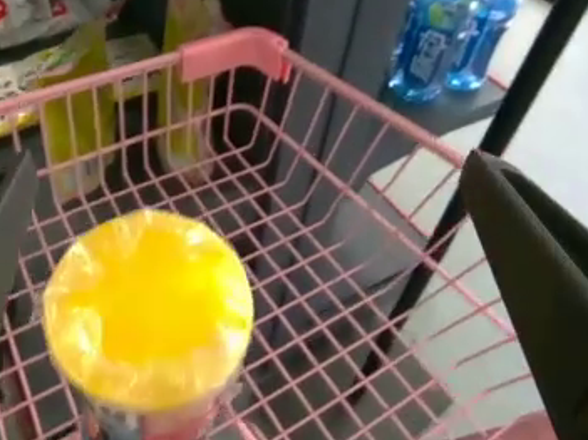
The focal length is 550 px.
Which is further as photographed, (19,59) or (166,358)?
(19,59)

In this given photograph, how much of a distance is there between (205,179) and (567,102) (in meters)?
1.63

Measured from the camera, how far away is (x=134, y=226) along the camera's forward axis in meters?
0.18

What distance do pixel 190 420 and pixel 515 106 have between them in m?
0.47

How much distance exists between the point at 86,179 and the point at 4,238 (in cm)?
47.8

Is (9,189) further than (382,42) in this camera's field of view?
No

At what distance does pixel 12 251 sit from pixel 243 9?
1.490 ft

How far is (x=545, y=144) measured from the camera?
5.661ft

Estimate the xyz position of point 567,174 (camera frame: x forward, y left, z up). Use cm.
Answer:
(165.2, -74.1, 12.9)

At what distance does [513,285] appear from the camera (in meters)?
0.11

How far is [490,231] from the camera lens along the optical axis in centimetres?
11.4

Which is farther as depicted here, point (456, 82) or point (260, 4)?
point (456, 82)

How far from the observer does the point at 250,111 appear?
50.1 centimetres

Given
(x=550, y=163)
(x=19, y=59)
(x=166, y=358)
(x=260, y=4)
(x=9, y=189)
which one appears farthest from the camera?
(x=550, y=163)

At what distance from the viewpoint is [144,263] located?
0.18 m

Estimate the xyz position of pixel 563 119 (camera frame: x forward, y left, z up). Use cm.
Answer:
(181.0, -80.8, 31.0)

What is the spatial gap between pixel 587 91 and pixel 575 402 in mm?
2082

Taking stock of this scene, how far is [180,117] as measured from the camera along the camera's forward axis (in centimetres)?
51.2

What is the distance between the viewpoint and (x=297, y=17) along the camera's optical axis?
0.45 m

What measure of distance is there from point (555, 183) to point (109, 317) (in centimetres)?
165.3

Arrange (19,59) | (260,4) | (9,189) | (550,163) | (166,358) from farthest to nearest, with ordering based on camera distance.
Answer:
(550,163) → (19,59) → (260,4) → (166,358) → (9,189)

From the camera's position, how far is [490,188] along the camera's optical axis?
4.43 inches

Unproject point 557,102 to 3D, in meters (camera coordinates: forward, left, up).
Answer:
(1.864, -0.814, 0.373)
